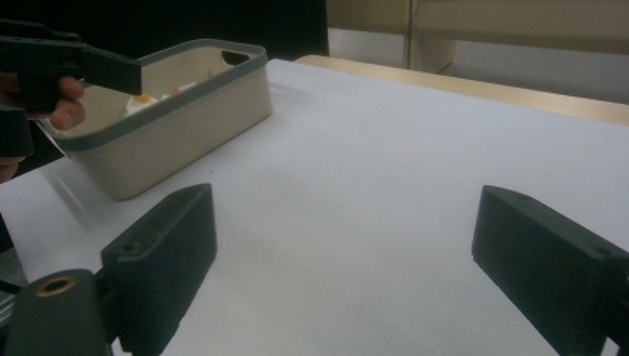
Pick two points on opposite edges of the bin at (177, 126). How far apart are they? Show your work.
Physical span ≈ 25.0 cm
Edges: (78, 163), (265, 50)
Span in pixels = √((265 − 78)² + (163 − 50)²) = 218 px
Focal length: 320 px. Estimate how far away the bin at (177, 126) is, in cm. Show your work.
Distance = focal length × physical span ÷ span in pixels = 320 × 25.0 ÷ 218 = 36.7 cm
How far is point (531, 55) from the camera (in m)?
2.067
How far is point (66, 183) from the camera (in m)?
0.400
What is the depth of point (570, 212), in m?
0.262
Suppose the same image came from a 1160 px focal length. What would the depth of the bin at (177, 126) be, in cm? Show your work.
Distance = focal length × physical span ÷ span in pixels = 1160 × 25.0 ÷ 218 = 133.0 cm
